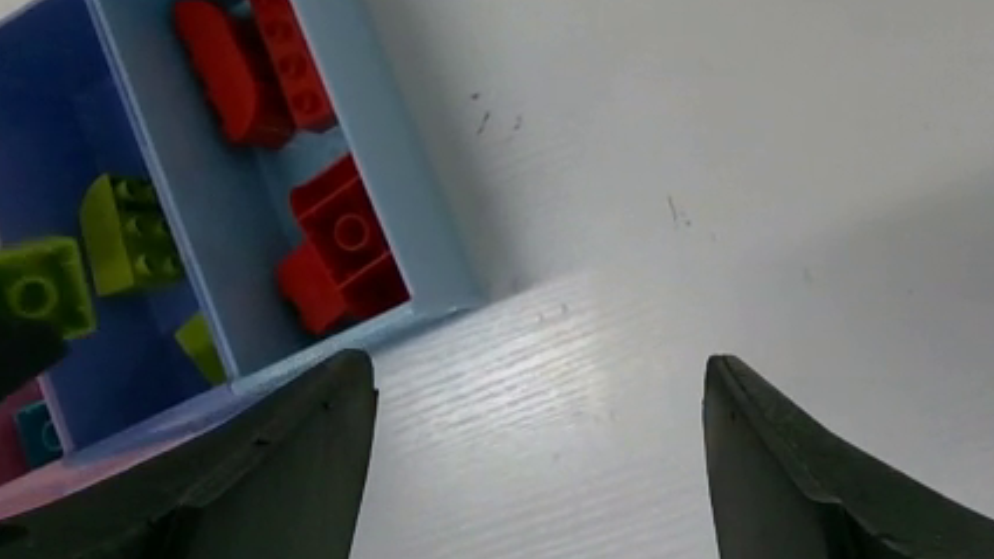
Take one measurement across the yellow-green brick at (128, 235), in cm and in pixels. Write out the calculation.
Actual size ≈ 5.0 cm
Edge pixels: (113, 175), (141, 288)
Apparent size = √((141 - 113)² + (288 - 175)²) = 116 px
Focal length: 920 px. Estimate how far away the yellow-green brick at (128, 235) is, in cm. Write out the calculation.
Distance = focal length · actual size / apparent size = 920 · 5.0 / 116 = 39.7 cm
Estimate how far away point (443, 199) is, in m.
0.37
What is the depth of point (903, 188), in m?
0.34
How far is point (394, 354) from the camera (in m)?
0.38
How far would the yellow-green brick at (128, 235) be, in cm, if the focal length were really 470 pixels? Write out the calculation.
Distance = focal length · actual size / apparent size = 470 · 5.0 / 116 = 20.3 cm
